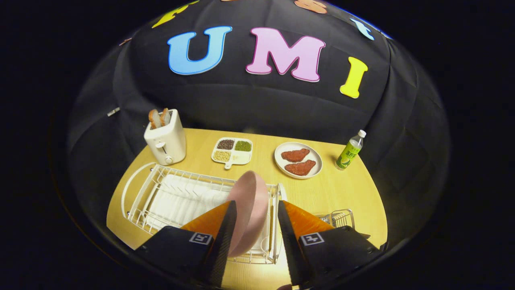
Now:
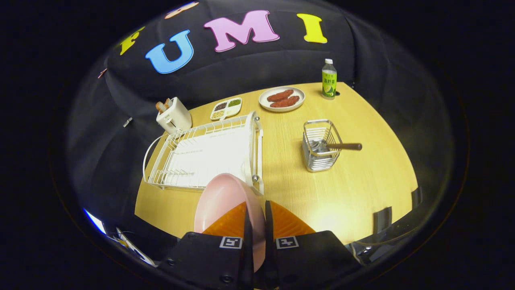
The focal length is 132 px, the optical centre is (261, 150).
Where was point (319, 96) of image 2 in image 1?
[332, 164]
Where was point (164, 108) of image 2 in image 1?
[158, 122]
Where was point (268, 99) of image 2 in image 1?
[283, 155]
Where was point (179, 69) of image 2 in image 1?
[194, 74]
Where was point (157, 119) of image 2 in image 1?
[146, 136]
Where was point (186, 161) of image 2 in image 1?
[174, 208]
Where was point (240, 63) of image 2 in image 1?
[265, 97]
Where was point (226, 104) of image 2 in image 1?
[233, 143]
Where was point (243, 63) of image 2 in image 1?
[268, 98]
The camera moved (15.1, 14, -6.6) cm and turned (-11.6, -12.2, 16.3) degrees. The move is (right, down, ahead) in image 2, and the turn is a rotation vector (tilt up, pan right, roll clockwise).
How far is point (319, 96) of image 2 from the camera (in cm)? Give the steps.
Match in image 1: (332, 164)
Lens distortion: too large to triangulate
Depth ~ 50.7 cm
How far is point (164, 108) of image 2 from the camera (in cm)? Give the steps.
Match in image 1: (158, 122)
Lens distortion: too large to triangulate
Depth ~ 47.3 cm
